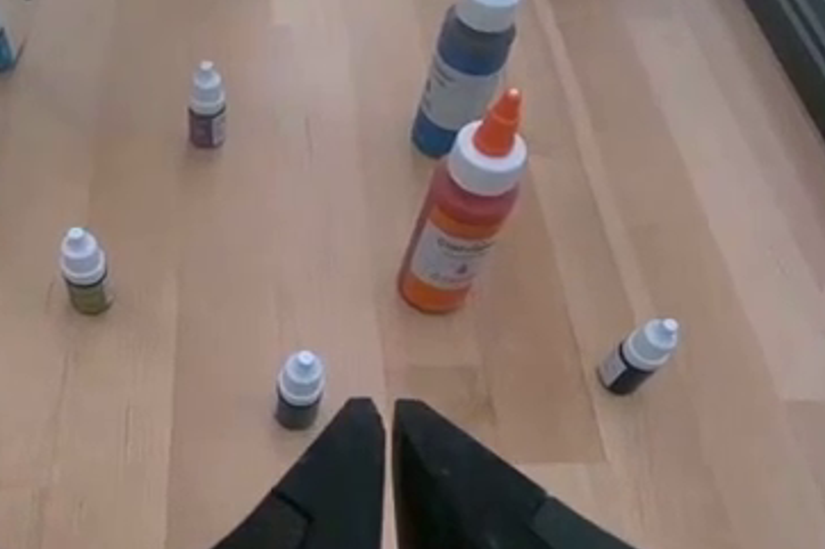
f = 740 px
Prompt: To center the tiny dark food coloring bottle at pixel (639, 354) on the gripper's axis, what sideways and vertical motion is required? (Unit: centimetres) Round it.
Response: 13 cm to the right and 7 cm down

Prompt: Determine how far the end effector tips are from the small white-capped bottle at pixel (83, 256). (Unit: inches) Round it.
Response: 9 in

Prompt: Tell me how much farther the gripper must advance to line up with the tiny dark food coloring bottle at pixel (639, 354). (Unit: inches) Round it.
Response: 8 in

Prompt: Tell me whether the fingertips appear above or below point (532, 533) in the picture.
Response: above

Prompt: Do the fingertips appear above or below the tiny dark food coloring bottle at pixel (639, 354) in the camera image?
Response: below

